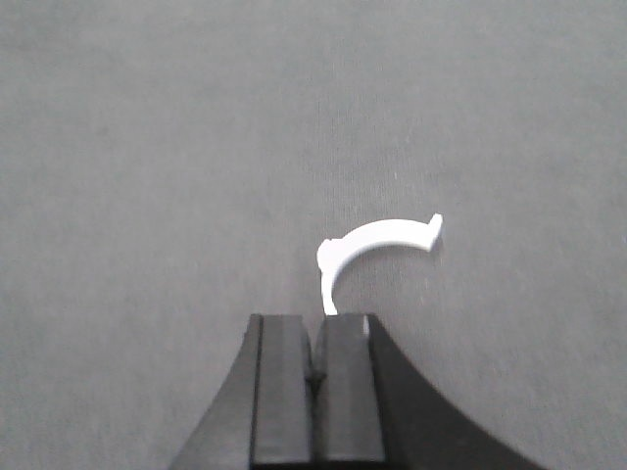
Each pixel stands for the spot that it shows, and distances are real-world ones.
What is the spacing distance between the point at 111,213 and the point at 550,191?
0.41 metres

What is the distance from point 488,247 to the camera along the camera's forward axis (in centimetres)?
41.0

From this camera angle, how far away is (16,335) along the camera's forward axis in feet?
1.29

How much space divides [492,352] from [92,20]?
0.67 meters

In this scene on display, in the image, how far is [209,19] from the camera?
66.8 centimetres

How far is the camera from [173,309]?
1.305ft

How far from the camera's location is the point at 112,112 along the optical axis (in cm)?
56.1

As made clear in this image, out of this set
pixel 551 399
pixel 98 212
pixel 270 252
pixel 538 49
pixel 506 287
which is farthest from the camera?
pixel 538 49

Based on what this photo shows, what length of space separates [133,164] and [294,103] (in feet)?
0.61

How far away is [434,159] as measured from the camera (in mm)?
478

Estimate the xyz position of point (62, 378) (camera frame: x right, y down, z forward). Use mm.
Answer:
(-188, 119, 369)

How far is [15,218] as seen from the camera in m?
0.47

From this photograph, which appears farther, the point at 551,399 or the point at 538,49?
the point at 538,49

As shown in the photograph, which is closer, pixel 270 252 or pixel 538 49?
pixel 270 252

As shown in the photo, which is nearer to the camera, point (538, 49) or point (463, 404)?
point (463, 404)

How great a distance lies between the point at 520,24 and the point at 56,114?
0.56 meters

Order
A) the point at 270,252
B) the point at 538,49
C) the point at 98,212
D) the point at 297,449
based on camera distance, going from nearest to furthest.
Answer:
the point at 297,449 < the point at 270,252 < the point at 98,212 < the point at 538,49

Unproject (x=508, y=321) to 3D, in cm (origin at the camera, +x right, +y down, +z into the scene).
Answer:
(14.8, 7.6, 36.8)

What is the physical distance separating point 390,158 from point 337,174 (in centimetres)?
5.6

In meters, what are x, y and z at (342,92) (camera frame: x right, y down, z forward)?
(0.034, -0.145, 0.552)

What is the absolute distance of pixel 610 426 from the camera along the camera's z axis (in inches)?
12.52

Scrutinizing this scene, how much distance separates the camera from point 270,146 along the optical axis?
1.669ft

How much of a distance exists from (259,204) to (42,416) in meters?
0.24
